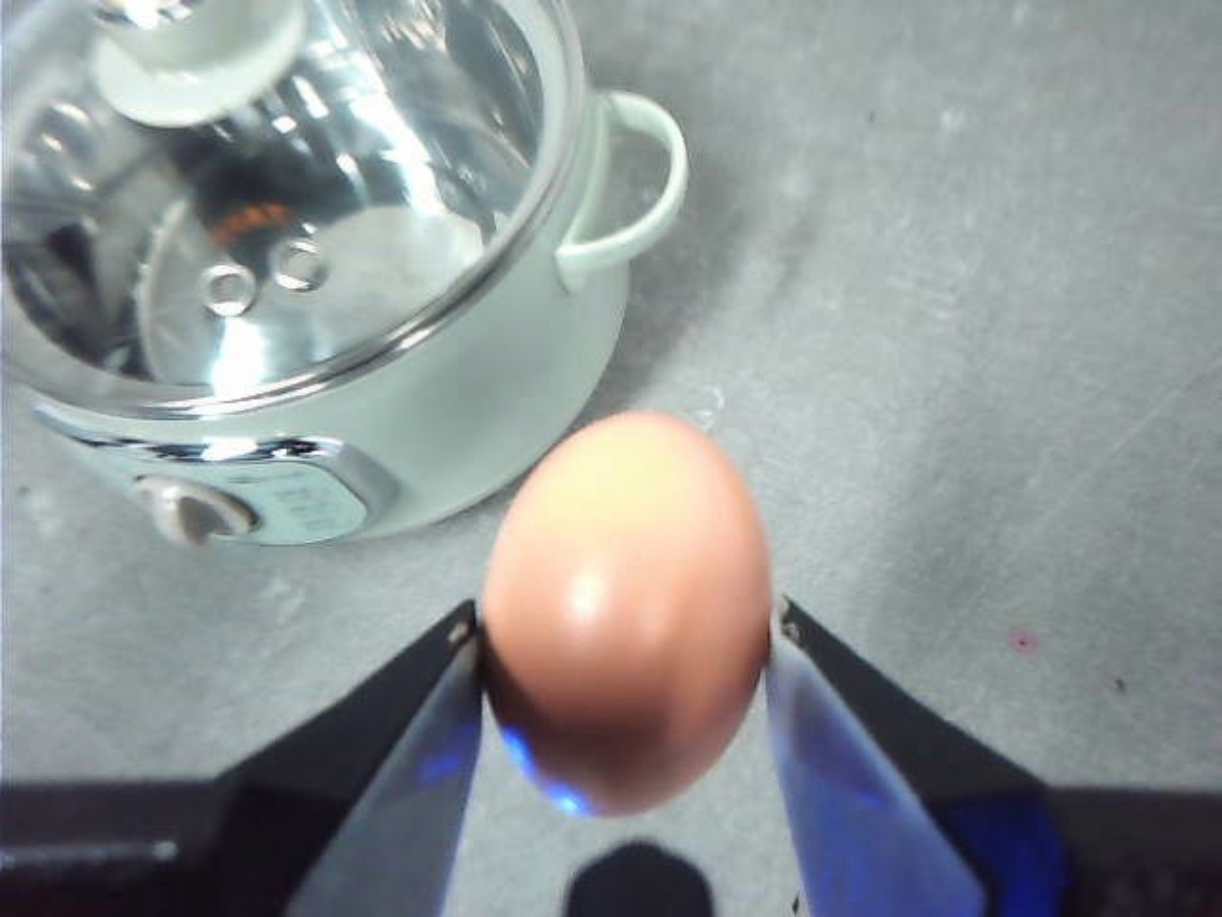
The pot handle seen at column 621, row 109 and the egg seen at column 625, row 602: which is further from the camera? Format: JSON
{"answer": "pot handle"}
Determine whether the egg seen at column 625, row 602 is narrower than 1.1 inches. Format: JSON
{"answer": false}
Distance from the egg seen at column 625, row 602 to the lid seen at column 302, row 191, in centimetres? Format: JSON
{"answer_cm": 38}
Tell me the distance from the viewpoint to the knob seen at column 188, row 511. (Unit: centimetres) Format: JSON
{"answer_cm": 30}
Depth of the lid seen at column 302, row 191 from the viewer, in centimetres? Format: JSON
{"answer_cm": 42}
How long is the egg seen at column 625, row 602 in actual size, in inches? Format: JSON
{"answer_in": 2}
